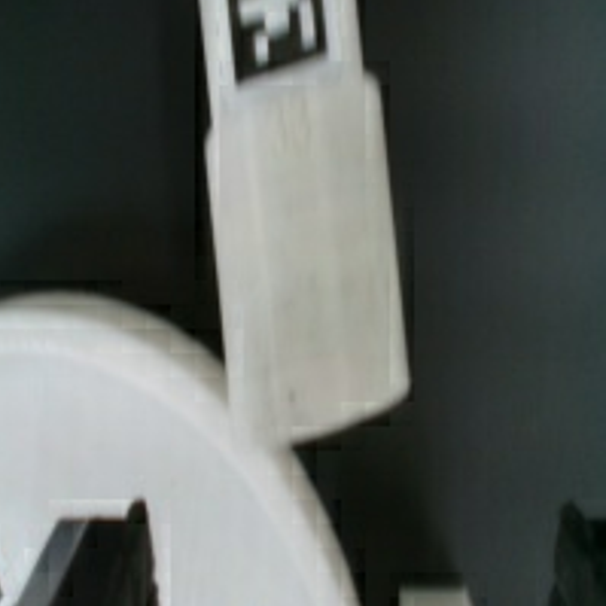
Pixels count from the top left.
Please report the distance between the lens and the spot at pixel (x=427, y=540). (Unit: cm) ~15 centimeters
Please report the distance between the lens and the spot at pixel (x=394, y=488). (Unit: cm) ~15 centimeters
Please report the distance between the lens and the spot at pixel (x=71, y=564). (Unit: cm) ~7 centimeters
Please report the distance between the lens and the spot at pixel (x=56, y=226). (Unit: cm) ~14 centimeters
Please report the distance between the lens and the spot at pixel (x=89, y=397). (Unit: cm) ~14 centimeters
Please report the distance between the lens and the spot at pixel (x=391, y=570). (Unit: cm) ~15 centimeters
